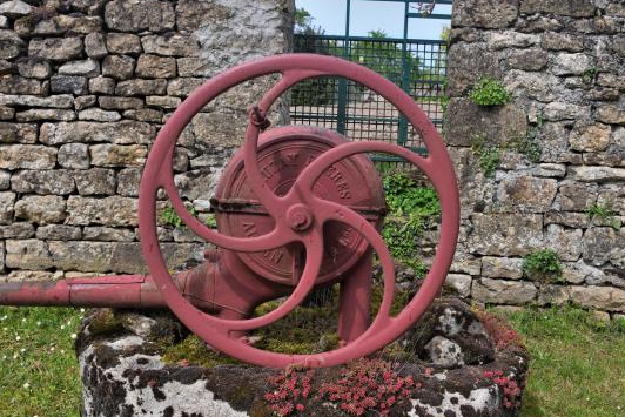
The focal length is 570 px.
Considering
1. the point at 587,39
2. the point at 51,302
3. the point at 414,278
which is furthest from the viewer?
the point at 587,39

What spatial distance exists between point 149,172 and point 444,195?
1024 millimetres

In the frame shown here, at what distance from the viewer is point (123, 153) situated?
4203mm

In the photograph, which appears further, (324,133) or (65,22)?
(65,22)

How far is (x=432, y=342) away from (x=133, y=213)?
9.09ft

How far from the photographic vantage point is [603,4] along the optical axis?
384 cm

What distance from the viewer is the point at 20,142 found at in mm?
4221

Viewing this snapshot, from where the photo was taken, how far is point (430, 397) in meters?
1.84

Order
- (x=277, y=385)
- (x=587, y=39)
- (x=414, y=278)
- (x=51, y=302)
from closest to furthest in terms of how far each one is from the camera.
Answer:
(x=277, y=385), (x=51, y=302), (x=414, y=278), (x=587, y=39)

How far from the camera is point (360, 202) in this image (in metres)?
2.12

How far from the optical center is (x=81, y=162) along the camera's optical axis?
13.9ft

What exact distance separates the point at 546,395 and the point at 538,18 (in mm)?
2529

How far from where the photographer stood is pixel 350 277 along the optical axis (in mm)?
2193

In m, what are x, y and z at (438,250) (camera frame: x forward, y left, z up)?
(2.01, -0.45, -0.15)

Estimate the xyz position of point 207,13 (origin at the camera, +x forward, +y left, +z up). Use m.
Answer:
(4.04, 0.75, 1.40)

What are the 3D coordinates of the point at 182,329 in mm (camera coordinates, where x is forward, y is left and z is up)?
(2448, 551, -513)

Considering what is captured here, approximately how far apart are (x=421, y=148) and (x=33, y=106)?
3.05 metres

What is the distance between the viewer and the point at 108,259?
4.32m

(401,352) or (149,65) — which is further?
(149,65)

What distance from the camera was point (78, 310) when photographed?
13.4 feet

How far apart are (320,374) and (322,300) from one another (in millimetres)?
930

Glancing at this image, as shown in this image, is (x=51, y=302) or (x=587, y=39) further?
(x=587, y=39)

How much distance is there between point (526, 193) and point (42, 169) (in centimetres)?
356
